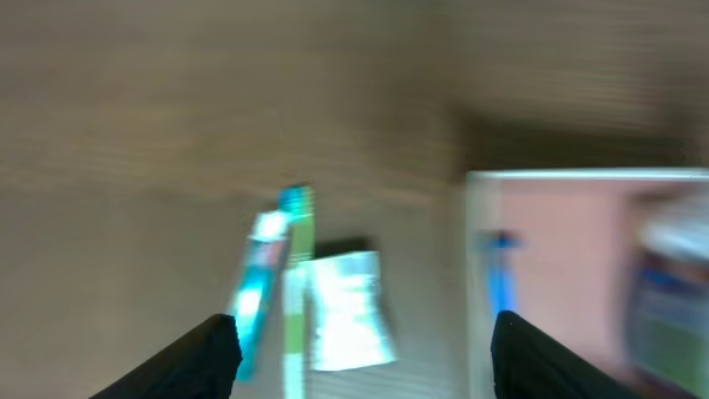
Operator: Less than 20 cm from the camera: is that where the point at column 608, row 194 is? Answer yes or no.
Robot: No.
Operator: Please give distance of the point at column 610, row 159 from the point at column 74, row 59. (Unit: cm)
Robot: Around 49.8 cm.
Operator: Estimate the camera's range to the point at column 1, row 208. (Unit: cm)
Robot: Around 35.6 cm.
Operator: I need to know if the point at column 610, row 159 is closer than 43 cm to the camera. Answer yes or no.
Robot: Yes.
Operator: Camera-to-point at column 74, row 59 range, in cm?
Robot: Around 36.6 cm.
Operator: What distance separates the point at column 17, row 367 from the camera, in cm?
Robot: Around 33.9 cm.
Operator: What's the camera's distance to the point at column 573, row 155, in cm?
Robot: Around 32.0 cm.
